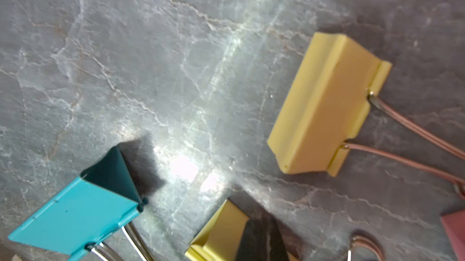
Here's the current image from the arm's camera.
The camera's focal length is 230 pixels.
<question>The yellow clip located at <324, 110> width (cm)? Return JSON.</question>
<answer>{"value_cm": 3.3}</answer>
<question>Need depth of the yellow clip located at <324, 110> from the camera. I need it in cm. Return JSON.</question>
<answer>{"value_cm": 8.7}</answer>
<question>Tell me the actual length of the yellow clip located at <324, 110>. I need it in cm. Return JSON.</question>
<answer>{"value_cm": 5.2}</answer>
